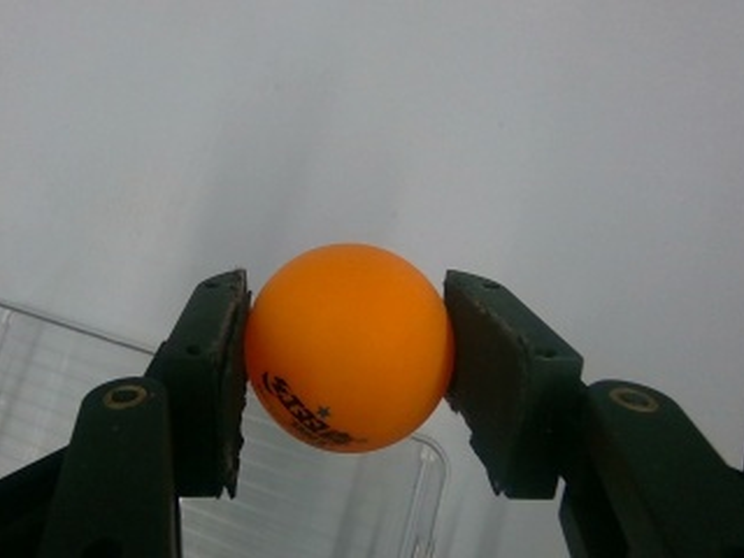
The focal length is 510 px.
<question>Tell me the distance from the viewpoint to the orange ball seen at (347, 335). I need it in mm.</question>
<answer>73 mm.</answer>
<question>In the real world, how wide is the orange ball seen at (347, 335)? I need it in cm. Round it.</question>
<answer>3 cm.</answer>
